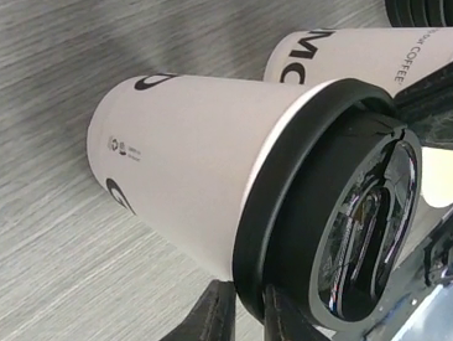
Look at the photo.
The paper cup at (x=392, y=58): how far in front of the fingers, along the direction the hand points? roughly 4.7in
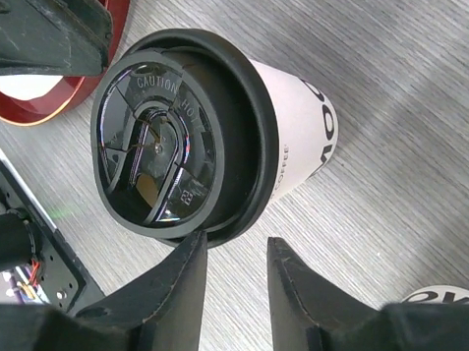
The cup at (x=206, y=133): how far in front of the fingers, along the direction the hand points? roughly 0.8in
